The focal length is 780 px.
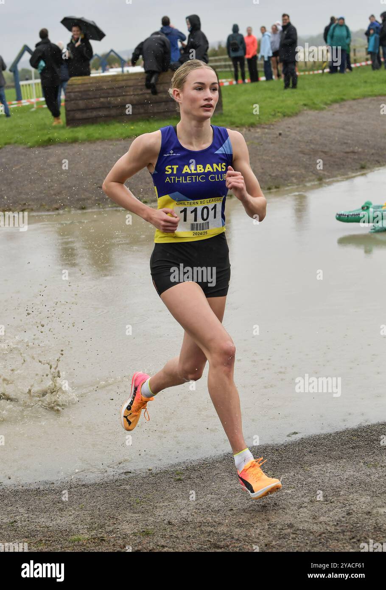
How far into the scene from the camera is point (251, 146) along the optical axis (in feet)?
52.1

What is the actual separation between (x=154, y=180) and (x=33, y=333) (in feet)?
10.1

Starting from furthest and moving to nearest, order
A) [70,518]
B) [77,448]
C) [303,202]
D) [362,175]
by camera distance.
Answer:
[362,175], [303,202], [77,448], [70,518]

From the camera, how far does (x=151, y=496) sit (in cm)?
418

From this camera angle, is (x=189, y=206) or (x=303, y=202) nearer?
(x=189, y=206)

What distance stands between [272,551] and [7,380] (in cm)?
316

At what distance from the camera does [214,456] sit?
4691 millimetres

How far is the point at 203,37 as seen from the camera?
19344 millimetres

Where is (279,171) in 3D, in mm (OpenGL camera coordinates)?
(1615, 2305, -14570)

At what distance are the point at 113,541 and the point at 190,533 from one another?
1.16ft

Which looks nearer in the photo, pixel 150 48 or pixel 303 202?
pixel 303 202

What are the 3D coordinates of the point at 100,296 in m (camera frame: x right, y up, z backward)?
(-0.95, -0.01, -8.02)

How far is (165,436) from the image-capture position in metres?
5.03

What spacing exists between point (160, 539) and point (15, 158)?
530 inches

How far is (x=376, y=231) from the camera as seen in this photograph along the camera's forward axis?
9984mm

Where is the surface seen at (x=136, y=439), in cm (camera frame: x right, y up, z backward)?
(-37, -94, -506)

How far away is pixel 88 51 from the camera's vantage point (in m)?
18.6

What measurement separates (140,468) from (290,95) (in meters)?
19.6

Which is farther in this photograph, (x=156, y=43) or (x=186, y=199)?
(x=156, y=43)

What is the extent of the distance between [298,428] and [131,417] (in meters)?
1.07

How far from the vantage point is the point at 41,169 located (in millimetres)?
15109

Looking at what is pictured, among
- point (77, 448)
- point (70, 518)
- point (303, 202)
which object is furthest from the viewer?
point (303, 202)

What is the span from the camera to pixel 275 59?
29328 millimetres
